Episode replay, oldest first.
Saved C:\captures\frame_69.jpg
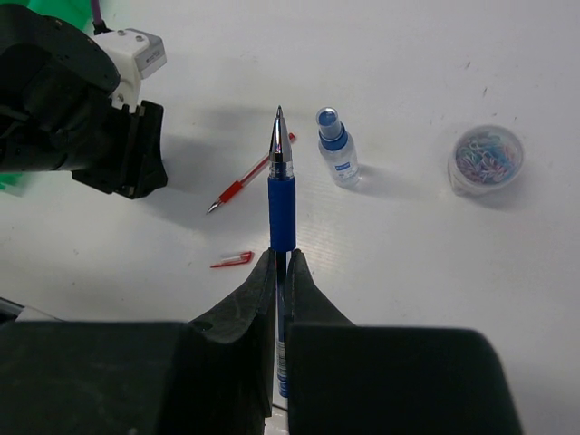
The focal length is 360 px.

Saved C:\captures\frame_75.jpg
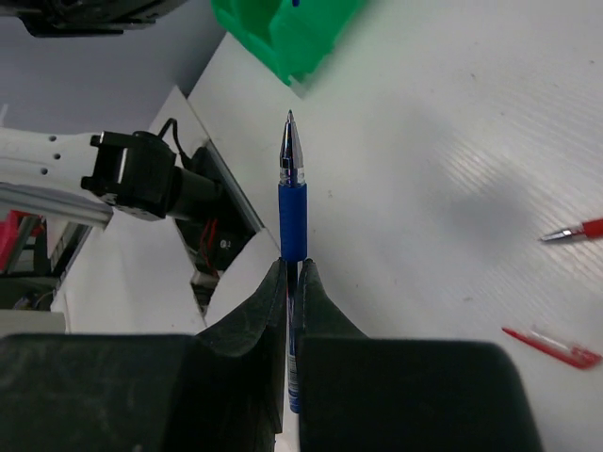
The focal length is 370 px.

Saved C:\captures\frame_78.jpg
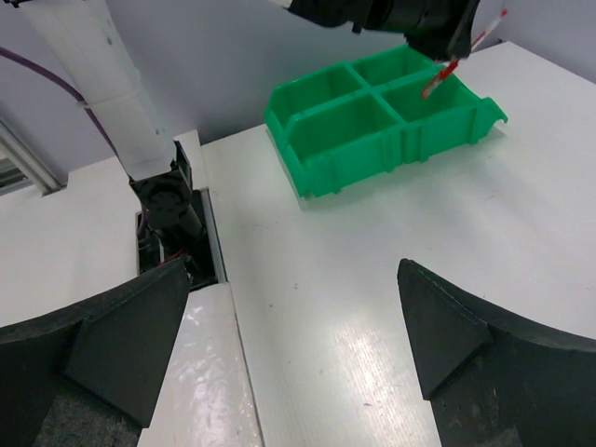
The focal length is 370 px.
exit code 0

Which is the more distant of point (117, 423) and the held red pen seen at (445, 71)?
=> The held red pen seen at (445, 71)
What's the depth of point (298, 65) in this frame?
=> 29 inches
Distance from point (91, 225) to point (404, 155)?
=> 21 inches
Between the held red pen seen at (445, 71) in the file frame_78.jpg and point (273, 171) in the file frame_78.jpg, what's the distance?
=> 12 inches
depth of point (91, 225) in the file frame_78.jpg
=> 24 inches
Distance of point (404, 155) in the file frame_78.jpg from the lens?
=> 22 inches
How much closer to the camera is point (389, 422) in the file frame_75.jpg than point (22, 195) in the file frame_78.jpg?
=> 27 inches
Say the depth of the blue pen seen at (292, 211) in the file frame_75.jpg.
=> 5 inches
